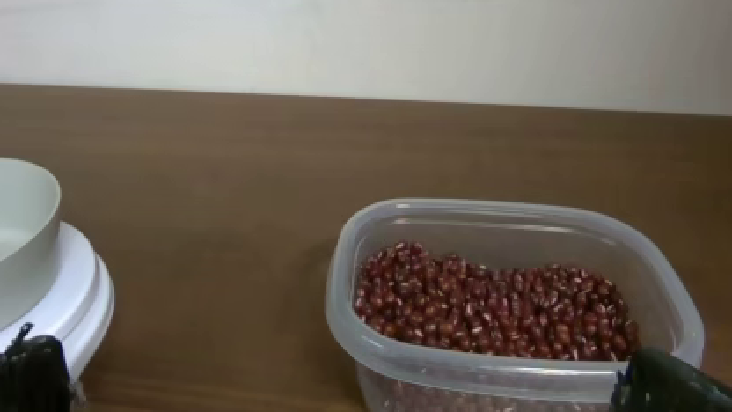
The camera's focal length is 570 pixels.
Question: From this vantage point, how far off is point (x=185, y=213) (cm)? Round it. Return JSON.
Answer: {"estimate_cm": 43}

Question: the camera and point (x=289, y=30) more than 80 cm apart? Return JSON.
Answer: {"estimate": false}

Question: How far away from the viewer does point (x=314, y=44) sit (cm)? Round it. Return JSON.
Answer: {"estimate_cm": 59}

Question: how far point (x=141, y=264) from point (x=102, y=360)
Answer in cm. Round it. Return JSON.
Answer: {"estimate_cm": 8}

